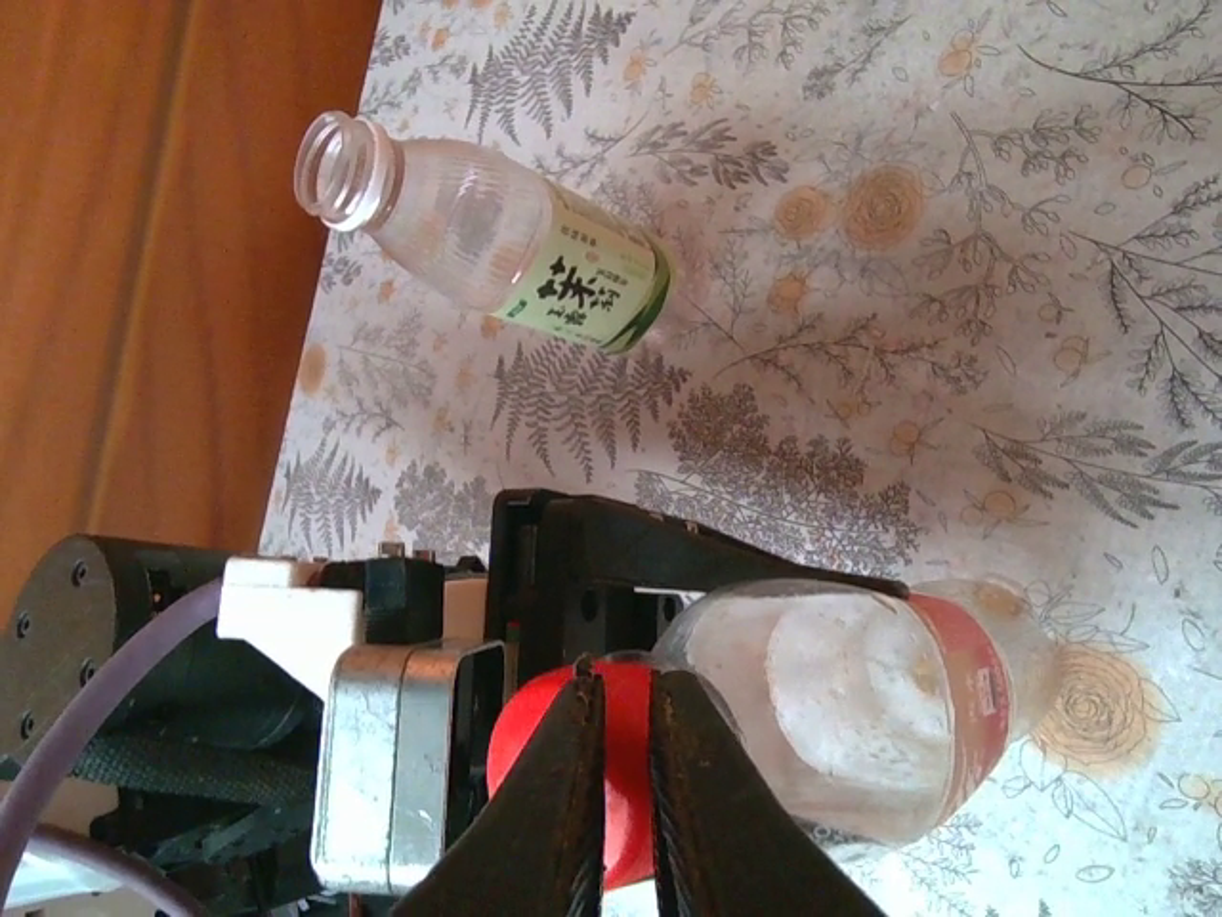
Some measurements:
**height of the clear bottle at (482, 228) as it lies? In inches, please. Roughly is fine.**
Approx. 8 inches.

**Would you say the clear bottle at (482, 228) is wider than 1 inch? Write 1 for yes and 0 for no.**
1

